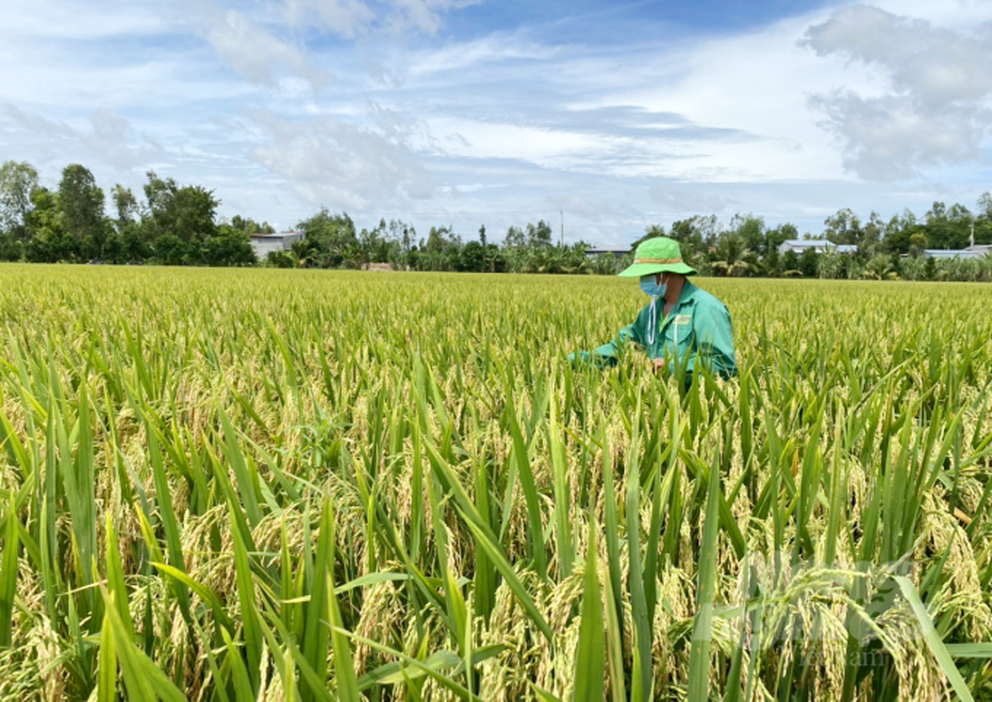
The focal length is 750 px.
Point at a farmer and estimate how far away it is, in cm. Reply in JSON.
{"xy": [673, 317], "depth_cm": 378.1}
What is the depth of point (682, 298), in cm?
376.2
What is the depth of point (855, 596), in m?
1.558
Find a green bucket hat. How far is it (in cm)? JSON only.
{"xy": [658, 259], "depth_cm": 359.6}
